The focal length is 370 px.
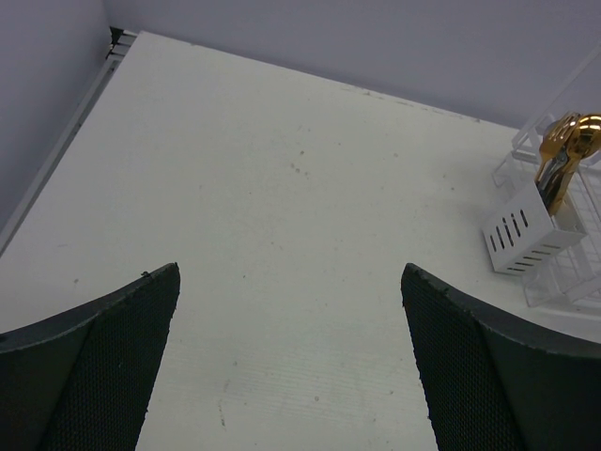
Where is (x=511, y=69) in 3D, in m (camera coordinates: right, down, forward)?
(0.372, -0.289, 0.657)

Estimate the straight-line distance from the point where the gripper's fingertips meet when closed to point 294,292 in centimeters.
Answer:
29.7

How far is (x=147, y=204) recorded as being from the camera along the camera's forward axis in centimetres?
45.7

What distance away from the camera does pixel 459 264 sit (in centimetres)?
52.1

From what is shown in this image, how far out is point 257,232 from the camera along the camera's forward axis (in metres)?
0.472

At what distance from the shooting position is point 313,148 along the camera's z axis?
57.6 centimetres

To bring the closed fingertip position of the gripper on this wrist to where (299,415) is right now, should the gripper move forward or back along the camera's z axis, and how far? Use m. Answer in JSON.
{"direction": "forward", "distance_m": 0.220}

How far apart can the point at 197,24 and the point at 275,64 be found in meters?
0.148

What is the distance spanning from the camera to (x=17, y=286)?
1.222 feet

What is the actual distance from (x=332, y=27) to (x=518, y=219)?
42.8 centimetres

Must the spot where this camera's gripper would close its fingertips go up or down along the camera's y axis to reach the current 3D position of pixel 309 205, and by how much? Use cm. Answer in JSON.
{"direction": "up", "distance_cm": 5.7}

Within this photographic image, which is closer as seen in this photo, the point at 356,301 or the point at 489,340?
the point at 489,340

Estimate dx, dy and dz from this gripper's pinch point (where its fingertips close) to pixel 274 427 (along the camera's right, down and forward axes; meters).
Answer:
(-0.023, 0.171, 0.210)

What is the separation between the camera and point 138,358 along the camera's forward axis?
115 mm

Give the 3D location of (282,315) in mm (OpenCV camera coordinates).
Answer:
(-28, 100, 421)

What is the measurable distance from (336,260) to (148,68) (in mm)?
438

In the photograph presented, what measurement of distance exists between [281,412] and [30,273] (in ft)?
0.983

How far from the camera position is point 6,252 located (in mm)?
387

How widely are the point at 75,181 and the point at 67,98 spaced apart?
176 millimetres

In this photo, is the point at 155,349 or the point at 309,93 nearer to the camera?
the point at 155,349

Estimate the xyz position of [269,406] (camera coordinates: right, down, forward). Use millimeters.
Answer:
(-37, 179, 367)

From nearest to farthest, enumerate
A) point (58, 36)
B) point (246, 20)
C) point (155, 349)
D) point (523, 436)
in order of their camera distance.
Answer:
point (523, 436), point (155, 349), point (58, 36), point (246, 20)

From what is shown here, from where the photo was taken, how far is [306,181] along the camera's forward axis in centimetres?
53.6

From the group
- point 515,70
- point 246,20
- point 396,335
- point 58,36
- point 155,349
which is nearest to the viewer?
point 155,349

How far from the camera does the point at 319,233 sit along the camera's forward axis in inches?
19.43

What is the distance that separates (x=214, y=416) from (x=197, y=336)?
0.080 m

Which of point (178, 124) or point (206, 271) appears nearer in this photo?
point (206, 271)
